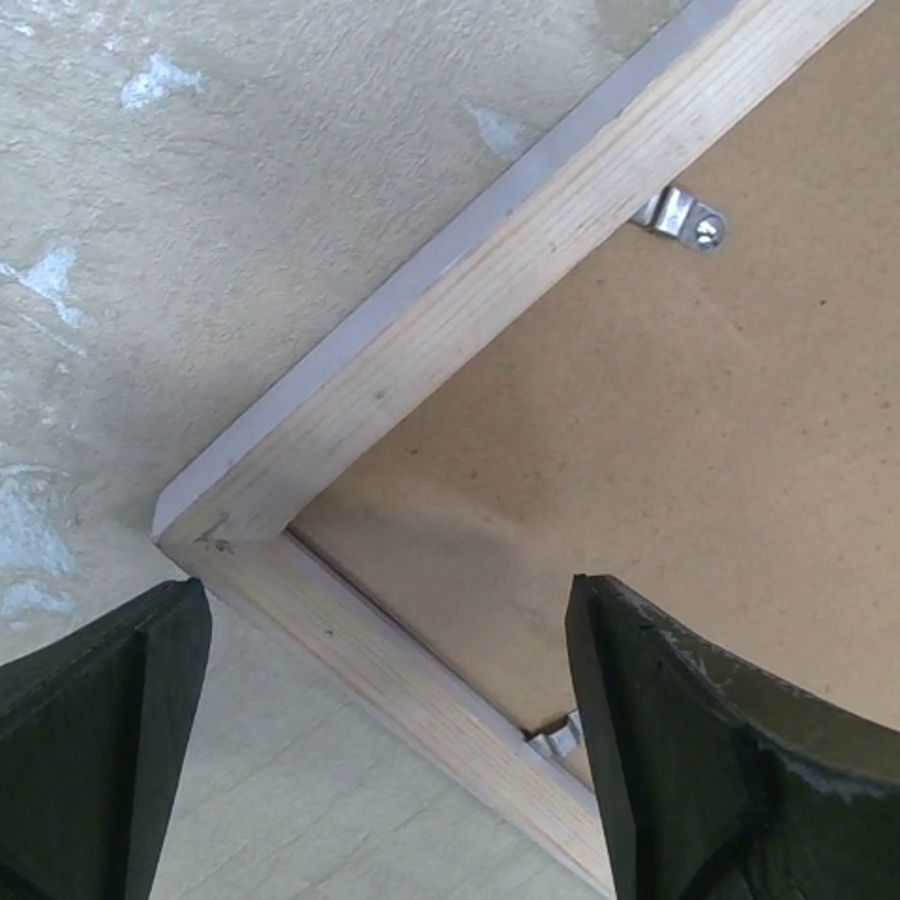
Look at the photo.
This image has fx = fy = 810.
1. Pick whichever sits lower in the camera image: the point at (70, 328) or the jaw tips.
The jaw tips are lower in the camera image.
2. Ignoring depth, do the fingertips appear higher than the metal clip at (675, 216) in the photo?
No.
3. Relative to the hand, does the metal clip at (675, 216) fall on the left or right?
Going by the photo, right.
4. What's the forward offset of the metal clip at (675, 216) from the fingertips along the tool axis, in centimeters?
5.0 cm ahead.
